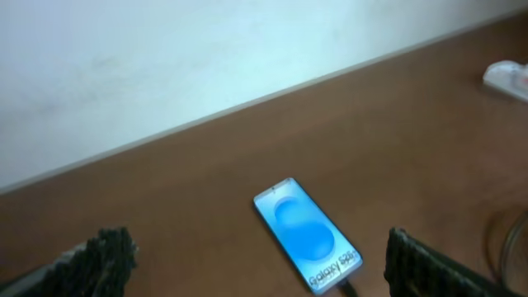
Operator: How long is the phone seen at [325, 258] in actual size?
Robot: About 6.4 in.
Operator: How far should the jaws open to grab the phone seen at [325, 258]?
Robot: About 2.9 in.
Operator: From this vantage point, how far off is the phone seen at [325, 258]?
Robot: About 12.9 in.
